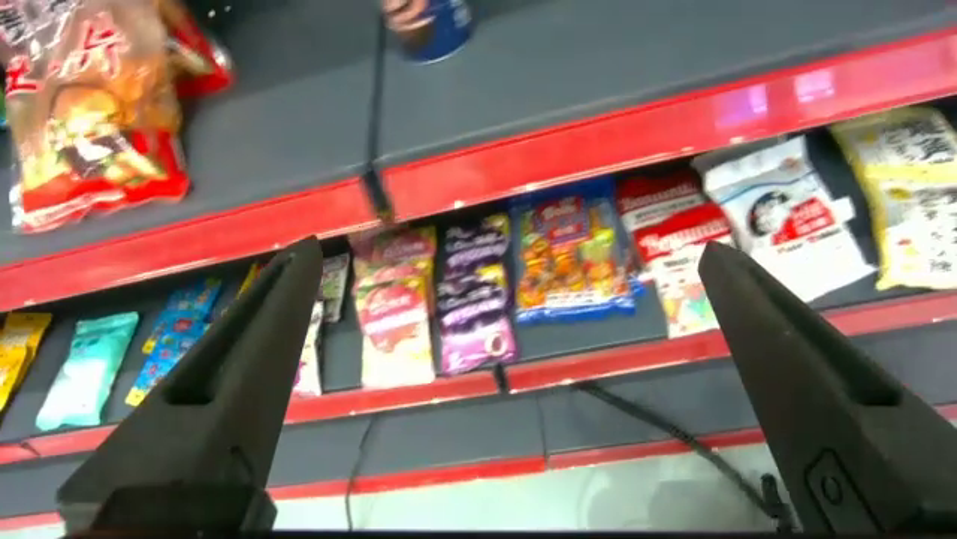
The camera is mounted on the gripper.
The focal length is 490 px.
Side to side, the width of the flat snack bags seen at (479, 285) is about 4.5 inches.
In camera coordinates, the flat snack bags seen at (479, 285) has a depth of 28.7 inches.
